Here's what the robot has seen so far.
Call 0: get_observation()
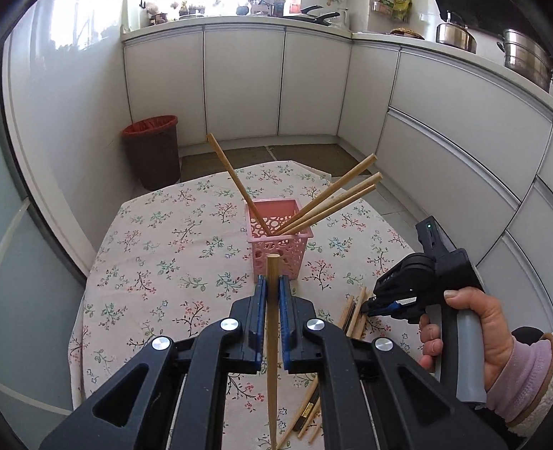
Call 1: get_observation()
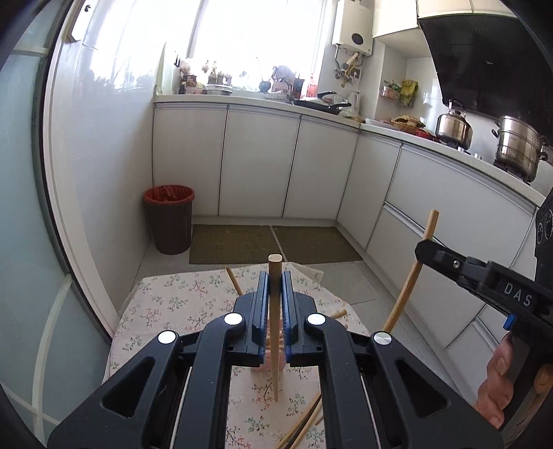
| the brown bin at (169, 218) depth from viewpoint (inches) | 34.9 |
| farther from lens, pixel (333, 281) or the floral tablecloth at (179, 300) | pixel (333, 281) |
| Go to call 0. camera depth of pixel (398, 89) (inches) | 28.8 |
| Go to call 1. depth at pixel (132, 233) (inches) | 30.6 |
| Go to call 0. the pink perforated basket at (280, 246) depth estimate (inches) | 10.5 |
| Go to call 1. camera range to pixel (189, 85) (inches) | 48.0 |
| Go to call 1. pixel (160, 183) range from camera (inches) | 41.6 |
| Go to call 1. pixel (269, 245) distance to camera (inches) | 48.2 |
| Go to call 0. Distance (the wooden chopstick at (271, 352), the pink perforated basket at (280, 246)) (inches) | 5.5 |
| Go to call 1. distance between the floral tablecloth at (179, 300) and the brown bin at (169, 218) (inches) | 21.1 |
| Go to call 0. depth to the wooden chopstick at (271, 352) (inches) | 5.7 |
